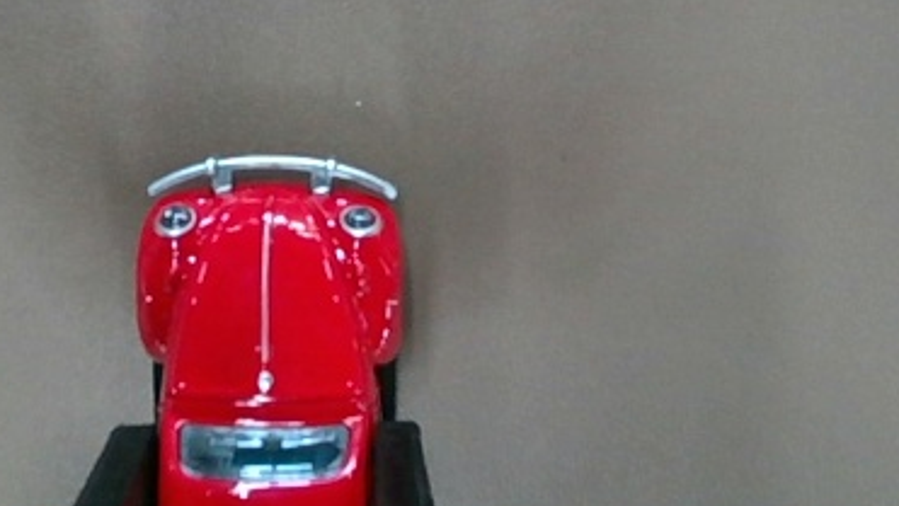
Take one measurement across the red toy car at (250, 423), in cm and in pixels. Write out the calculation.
True size ≈ 3.4 cm
Edges: (158, 423), (376, 423)
Size in pixels = 376 − 158 = 218 px
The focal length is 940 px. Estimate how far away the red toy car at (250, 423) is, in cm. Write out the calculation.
Distance from the camera = focal length × true size / size in pixels = 940 × 3.4 / 218 = 14.7 cm
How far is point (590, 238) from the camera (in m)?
0.18
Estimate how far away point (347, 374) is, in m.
0.15
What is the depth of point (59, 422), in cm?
17.9
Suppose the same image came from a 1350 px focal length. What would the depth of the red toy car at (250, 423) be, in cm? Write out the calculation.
Distance from the camera = focal length × true size / size in pixels = 1350 × 3.4 / 218 = 21.1 cm
